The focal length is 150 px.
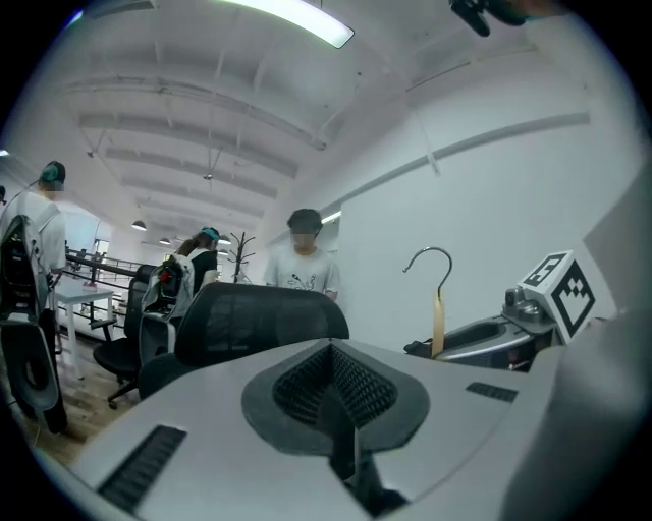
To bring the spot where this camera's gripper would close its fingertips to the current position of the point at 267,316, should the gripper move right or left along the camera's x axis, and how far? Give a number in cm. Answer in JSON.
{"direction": "left", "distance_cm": 13.5}

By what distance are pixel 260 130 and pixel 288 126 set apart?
0.73m

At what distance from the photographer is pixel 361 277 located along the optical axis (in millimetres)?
1263

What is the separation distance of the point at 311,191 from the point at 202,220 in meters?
5.21

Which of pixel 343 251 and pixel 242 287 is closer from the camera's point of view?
pixel 242 287

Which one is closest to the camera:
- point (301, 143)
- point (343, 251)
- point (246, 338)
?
point (246, 338)

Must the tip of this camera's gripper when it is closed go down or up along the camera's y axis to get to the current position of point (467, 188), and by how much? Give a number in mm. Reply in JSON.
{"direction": "up", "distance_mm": 498}

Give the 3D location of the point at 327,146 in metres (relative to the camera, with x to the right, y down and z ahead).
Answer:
(-0.035, -1.933, 2.209)

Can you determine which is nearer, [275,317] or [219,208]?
[275,317]

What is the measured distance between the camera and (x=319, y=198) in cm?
202.9

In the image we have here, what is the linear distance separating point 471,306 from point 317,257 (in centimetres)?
98.2

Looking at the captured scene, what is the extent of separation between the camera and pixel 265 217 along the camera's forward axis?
191.41 inches

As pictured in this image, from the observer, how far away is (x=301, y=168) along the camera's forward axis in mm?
3040

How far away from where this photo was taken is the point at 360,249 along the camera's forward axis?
1328mm

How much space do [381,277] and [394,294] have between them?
0.549 ft

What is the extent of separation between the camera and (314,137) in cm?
200.7

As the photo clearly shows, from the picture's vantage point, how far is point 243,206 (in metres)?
4.62

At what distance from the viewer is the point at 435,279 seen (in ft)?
2.62

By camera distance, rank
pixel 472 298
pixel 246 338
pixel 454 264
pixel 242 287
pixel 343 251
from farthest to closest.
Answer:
pixel 343 251 > pixel 454 264 > pixel 472 298 > pixel 242 287 > pixel 246 338

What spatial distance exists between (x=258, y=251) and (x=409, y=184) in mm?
4741

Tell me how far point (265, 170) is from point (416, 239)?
3656mm

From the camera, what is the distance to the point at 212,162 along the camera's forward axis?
2695 mm

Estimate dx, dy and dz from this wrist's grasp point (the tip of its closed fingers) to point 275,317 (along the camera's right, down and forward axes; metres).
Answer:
(-0.120, 0.063, 0.192)

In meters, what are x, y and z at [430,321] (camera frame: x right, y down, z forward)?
(0.579, 0.339, 0.767)

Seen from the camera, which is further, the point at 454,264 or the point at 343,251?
the point at 343,251

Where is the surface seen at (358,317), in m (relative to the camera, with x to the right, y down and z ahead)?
(0.230, 0.452, 1.198)

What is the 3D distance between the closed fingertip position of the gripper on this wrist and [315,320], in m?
0.25
